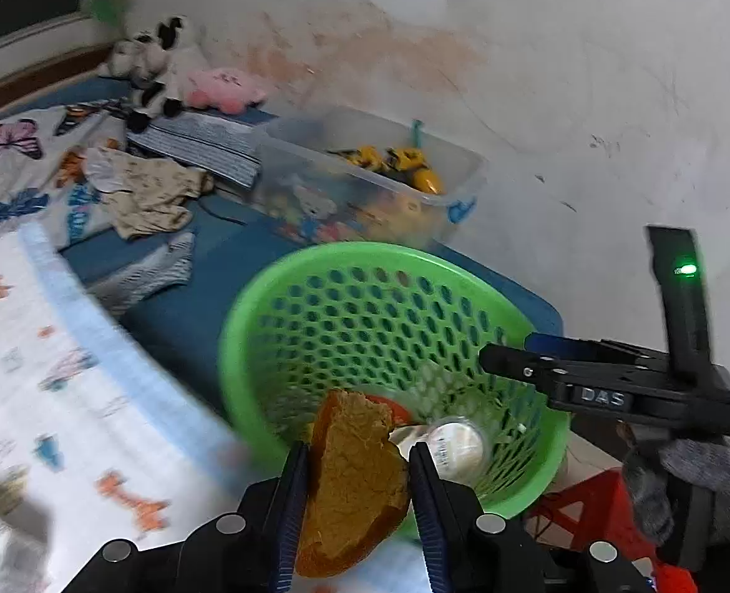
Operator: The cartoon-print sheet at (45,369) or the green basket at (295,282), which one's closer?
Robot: The cartoon-print sheet is closer to the camera.
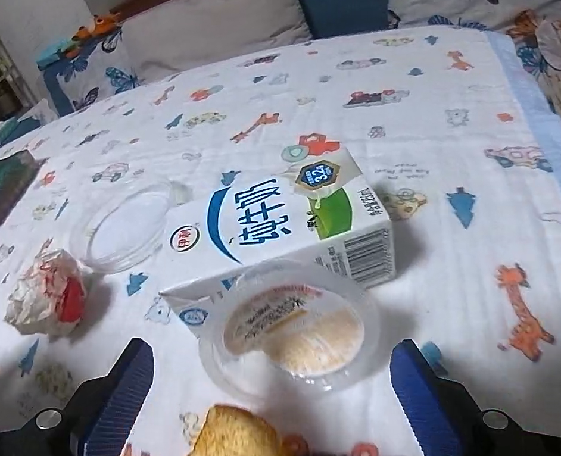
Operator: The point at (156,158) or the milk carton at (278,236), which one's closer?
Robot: The milk carton at (278,236) is closer to the camera.
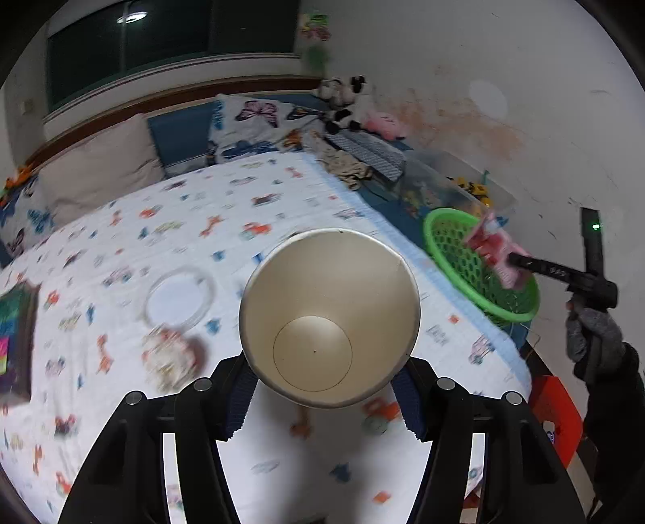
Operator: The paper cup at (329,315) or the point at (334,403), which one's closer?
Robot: The point at (334,403) is closer to the camera.
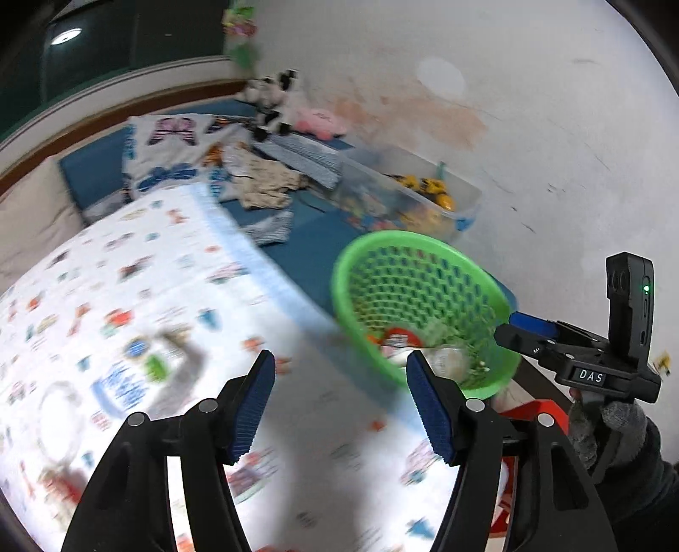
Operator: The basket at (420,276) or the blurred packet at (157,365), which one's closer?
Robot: The blurred packet is closer to the camera.
